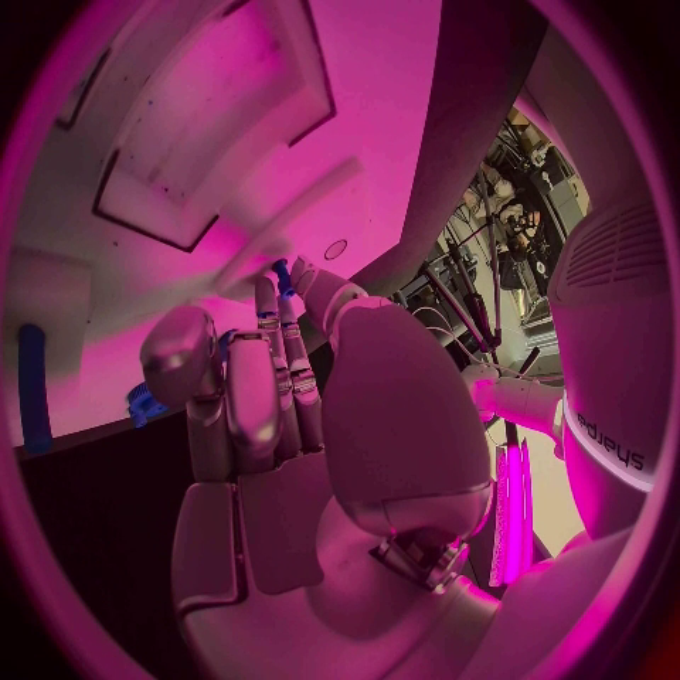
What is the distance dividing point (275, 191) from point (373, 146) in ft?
0.193

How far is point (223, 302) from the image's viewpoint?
0.416 feet

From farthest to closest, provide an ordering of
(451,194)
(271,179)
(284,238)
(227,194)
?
1. (451,194)
2. (284,238)
3. (271,179)
4. (227,194)

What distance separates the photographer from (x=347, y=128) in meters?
0.069

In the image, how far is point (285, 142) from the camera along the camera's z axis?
0.049 meters

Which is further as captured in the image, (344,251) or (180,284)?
(344,251)

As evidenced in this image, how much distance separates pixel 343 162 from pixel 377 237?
116 mm

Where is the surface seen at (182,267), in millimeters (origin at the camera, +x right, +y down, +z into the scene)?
(-80, -30, 78)

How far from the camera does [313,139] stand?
0.219 ft

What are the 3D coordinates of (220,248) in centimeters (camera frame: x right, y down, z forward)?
(-6.2, -3.9, 8.8)

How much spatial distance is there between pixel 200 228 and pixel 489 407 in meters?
0.586

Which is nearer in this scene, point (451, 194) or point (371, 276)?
point (451, 194)

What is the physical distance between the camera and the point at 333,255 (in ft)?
0.543

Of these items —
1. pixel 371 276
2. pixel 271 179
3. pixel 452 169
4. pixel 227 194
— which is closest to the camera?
pixel 227 194

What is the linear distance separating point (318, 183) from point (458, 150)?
14.8 centimetres

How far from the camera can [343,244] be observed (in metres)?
0.159

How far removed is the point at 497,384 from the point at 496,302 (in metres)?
0.313

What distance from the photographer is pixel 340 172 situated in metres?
0.090

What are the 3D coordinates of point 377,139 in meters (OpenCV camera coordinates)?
(0.024, -0.089, 0.082)

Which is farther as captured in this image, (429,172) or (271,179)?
(429,172)

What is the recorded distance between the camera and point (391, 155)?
0.097 metres

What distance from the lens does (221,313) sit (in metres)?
0.136

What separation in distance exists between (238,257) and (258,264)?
1.5cm
